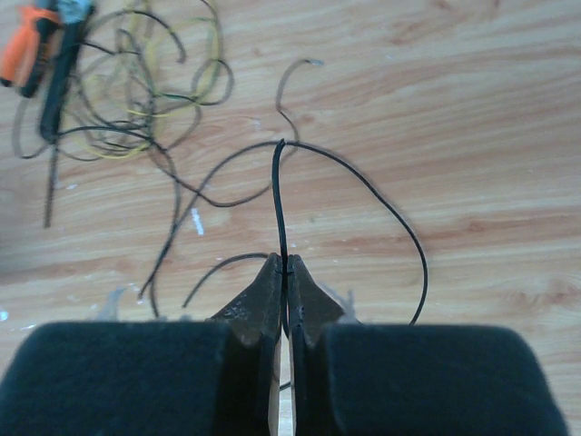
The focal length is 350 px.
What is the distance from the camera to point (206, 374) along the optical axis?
0.101 ft

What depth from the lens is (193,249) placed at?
324mm

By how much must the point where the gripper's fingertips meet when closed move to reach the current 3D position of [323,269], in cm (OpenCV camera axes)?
(3.6, 2.4, 14.1)

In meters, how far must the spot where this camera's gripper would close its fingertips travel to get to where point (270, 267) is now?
0.025

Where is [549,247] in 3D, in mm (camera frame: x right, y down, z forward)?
(185, 23, 247)

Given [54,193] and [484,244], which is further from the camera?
[54,193]

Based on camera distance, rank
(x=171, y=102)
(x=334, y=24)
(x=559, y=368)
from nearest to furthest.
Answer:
(x=559, y=368)
(x=334, y=24)
(x=171, y=102)

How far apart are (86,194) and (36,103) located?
5.30 inches

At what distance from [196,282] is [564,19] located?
1.177ft

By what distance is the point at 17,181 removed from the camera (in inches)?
15.47

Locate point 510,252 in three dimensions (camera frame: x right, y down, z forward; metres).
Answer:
(0.162, 0.027, 0.254)

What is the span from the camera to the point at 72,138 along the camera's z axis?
378 millimetres

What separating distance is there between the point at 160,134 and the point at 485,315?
323 millimetres

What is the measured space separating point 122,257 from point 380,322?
0.817 ft

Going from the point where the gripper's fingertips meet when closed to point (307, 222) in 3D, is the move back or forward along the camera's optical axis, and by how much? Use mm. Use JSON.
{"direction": "forward", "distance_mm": 148}

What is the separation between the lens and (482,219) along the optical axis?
0.261 meters

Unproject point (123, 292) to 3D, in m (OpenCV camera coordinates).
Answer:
(-0.159, 0.074, 0.340)

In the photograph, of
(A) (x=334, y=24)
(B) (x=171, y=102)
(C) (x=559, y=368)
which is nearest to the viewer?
(C) (x=559, y=368)

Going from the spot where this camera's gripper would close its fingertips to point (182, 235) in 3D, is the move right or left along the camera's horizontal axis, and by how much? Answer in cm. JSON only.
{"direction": "left", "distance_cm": 9.1}

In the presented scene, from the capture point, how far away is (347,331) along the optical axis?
0.034 m

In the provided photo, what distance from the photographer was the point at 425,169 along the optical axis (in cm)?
27.6

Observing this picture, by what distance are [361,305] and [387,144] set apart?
5.14 inches

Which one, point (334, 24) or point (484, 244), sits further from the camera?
point (334, 24)

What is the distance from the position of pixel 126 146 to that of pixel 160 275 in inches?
5.36

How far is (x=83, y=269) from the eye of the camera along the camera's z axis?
0.356 meters

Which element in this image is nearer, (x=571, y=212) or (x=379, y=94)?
(x=571, y=212)

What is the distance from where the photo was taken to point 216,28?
0.342 meters
